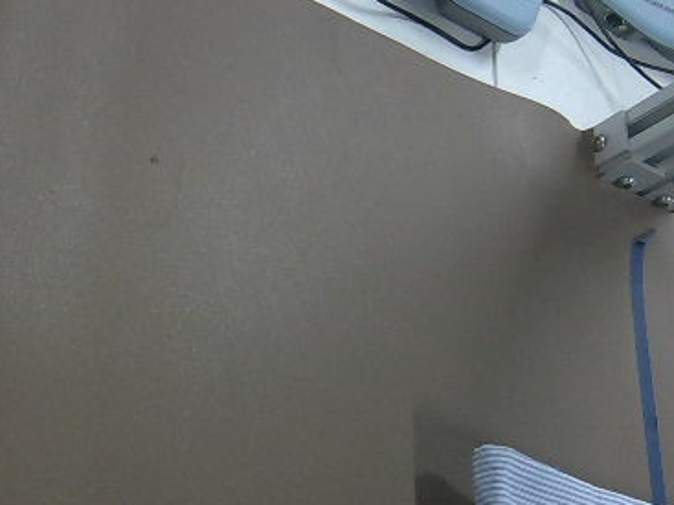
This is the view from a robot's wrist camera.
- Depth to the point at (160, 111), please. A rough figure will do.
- 34 centimetres
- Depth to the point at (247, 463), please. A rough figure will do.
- 30 centimetres
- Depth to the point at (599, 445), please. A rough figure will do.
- 41 centimetres
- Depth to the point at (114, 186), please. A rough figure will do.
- 31 centimetres
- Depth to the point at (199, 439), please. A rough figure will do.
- 29 centimetres
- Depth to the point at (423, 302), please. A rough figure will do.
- 38 centimetres
